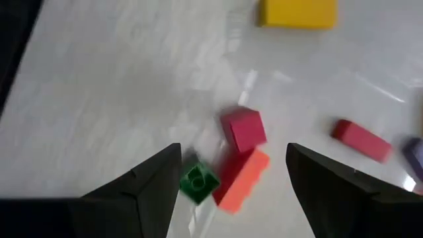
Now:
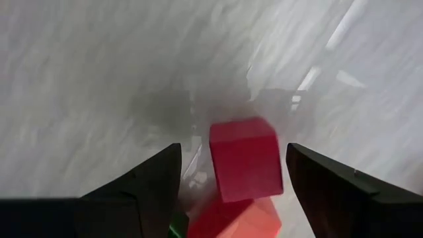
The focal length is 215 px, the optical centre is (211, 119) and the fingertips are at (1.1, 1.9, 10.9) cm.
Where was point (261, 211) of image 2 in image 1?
[259, 153]
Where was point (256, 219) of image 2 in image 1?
[257, 157]
